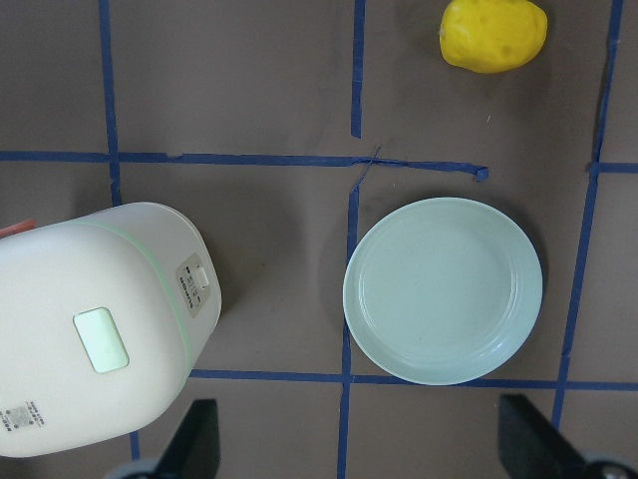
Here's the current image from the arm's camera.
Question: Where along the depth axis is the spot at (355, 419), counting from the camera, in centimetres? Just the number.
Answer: 52.4

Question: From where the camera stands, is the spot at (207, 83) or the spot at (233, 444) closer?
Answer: spot at (207, 83)

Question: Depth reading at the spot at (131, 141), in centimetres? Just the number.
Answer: 46.2

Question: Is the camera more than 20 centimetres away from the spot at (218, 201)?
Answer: Yes.

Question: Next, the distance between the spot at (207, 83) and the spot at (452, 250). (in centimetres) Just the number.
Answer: 29.2

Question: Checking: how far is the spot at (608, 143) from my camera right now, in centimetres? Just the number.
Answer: 44.7

